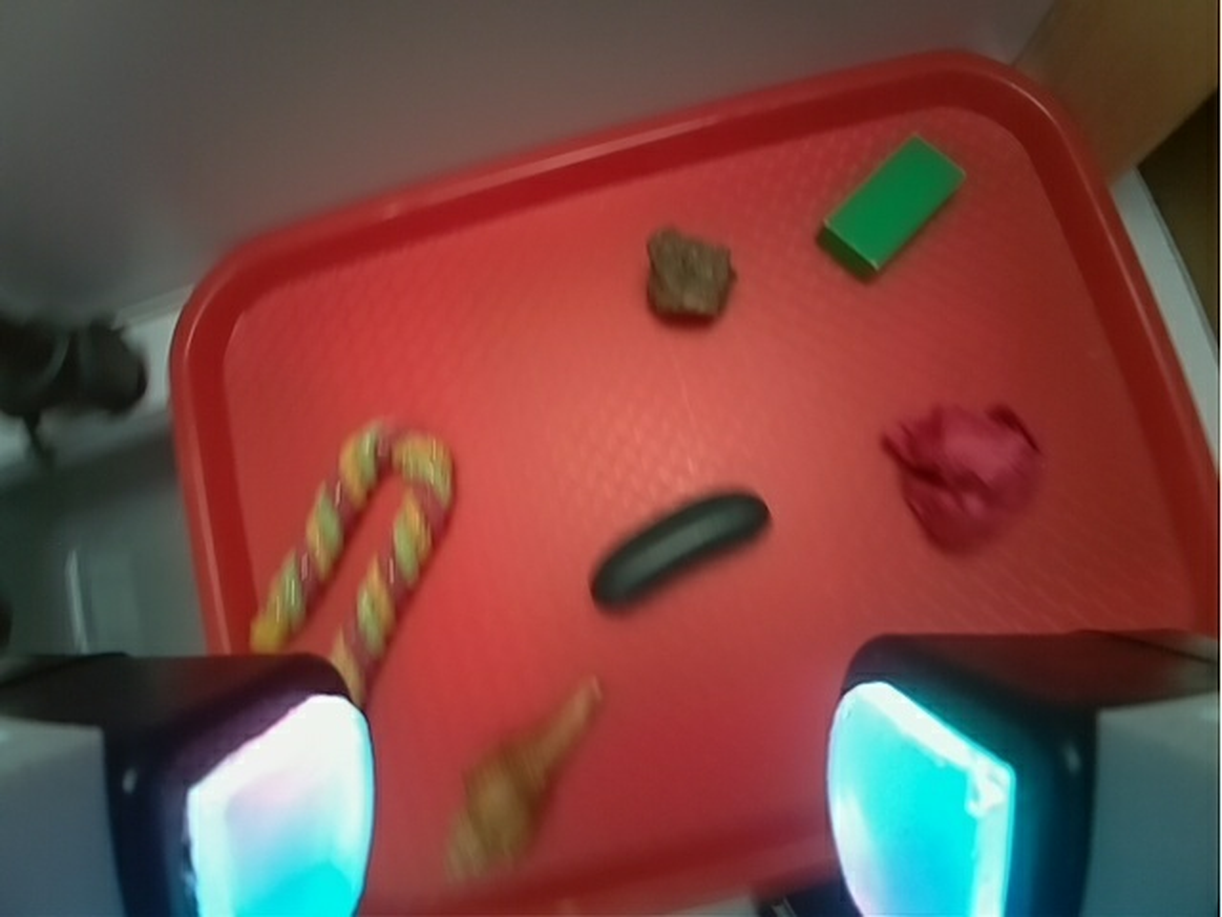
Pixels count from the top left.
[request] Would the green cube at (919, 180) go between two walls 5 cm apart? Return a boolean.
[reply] true
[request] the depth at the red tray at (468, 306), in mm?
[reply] 277 mm
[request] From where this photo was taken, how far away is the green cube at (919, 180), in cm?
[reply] 25.5 cm
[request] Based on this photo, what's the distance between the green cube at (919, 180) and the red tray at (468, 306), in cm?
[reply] 19.9 cm
